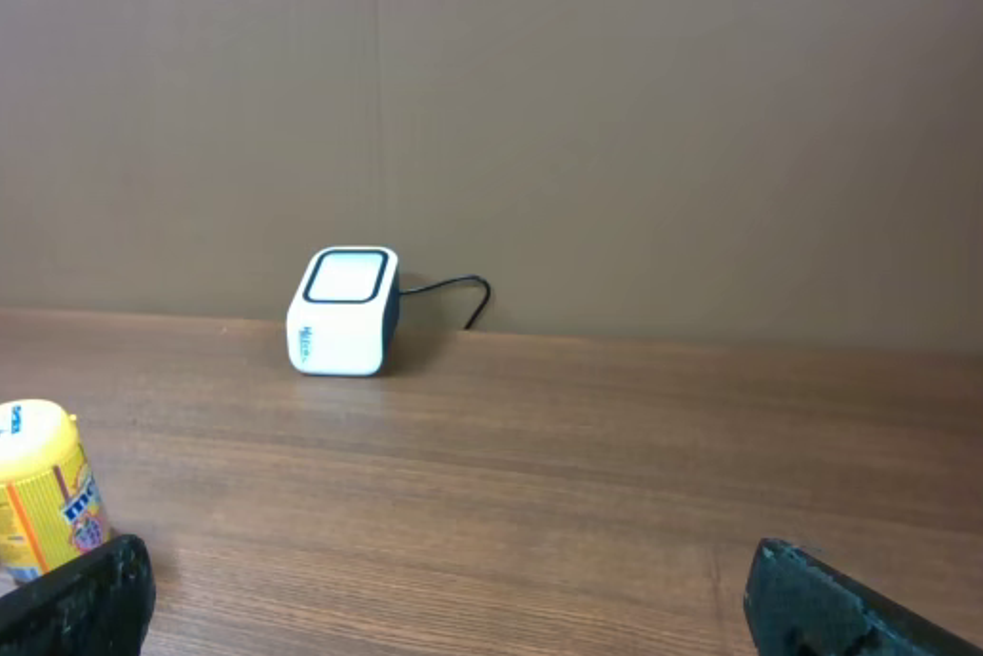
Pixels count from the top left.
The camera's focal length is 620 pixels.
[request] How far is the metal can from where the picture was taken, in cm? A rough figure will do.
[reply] 32 cm.
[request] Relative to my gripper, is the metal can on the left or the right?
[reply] Left.
